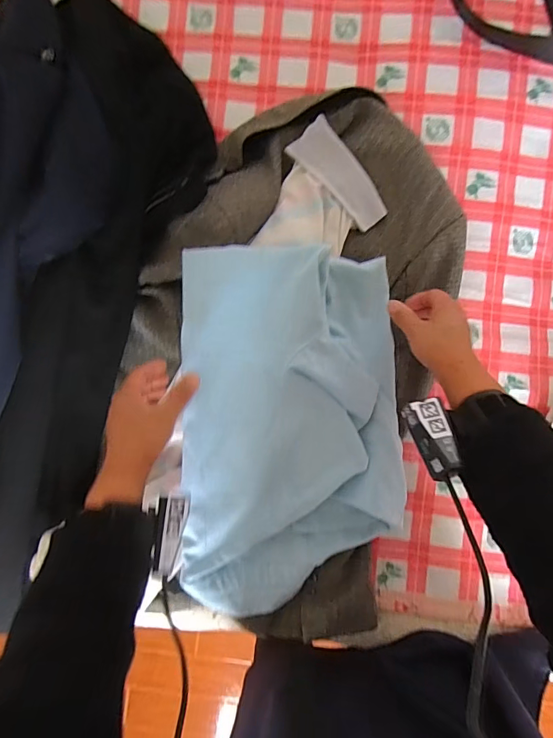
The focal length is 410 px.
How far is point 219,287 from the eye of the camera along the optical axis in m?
0.458

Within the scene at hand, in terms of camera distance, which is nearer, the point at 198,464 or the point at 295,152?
the point at 198,464

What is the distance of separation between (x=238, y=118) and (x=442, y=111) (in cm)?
27.0

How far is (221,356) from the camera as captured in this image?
0.466 metres

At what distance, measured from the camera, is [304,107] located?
0.518 m

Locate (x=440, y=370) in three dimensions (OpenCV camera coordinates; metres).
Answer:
(0.159, 0.001, 0.397)

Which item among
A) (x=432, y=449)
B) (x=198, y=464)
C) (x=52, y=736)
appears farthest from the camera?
(x=198, y=464)

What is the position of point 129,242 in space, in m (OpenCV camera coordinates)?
(-0.179, -0.154, 0.502)

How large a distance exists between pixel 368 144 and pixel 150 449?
0.440m

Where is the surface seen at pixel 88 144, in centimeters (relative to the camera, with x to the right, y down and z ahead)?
(-21.9, -26.2, 48.0)

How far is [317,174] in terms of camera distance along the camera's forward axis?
0.509 metres

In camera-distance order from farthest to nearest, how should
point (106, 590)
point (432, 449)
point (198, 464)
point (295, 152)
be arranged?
point (295, 152)
point (198, 464)
point (432, 449)
point (106, 590)

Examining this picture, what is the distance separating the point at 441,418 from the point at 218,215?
319 millimetres

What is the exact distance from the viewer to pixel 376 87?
550 millimetres

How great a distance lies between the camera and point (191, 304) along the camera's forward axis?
46.7 centimetres

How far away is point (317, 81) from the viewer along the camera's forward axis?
0.553m

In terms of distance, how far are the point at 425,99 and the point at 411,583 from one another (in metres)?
0.636

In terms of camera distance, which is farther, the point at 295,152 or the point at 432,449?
the point at 295,152

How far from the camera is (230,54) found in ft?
1.836

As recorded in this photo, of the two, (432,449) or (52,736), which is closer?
(52,736)

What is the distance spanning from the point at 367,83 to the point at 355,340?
35.3 cm

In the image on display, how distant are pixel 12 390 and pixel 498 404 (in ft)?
1.699

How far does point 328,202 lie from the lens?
50.7 centimetres
